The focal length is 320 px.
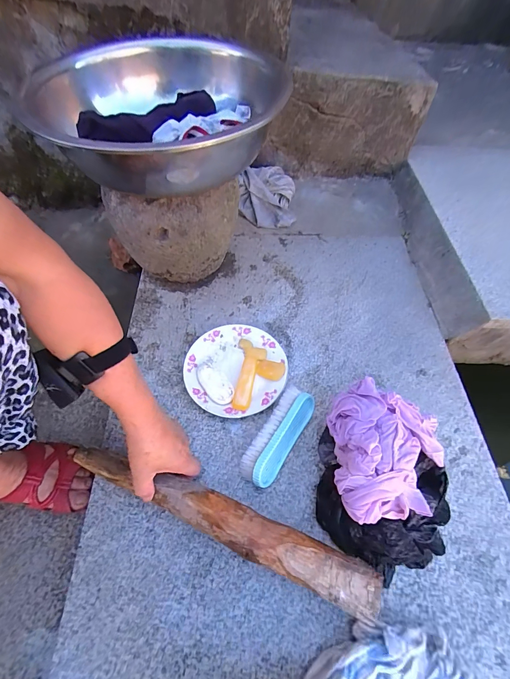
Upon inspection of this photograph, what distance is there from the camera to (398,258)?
74.8 cm

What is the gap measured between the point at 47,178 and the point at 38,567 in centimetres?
88.7

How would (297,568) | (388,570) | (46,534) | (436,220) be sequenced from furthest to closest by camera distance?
(436,220) > (46,534) > (388,570) > (297,568)

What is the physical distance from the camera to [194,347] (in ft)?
1.898

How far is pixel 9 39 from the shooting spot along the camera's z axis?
0.666 meters

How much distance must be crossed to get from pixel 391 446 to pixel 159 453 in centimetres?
27.5

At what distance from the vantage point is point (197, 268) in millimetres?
629

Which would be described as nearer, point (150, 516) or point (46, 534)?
point (150, 516)

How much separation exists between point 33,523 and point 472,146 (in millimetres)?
1386

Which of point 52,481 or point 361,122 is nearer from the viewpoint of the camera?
point 52,481

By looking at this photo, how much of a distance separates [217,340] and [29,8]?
0.737 m

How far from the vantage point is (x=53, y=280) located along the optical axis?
12.33 inches

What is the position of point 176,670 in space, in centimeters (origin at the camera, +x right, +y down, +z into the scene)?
(-8.9, 37.6, 36.8)

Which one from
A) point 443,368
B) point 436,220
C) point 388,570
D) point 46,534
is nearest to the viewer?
point 388,570

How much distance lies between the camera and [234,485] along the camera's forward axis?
0.474m

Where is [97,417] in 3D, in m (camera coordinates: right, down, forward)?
(-0.293, 0.145, 0.603)

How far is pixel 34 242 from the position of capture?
0.294m

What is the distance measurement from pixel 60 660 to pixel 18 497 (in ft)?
0.709

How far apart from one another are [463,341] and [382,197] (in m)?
0.454

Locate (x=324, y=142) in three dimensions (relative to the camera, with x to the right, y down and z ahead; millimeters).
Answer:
(174, -492, 808)

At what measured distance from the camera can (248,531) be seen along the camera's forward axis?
39.2 cm

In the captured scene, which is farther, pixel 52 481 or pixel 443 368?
pixel 443 368

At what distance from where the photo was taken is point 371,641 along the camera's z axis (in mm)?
356
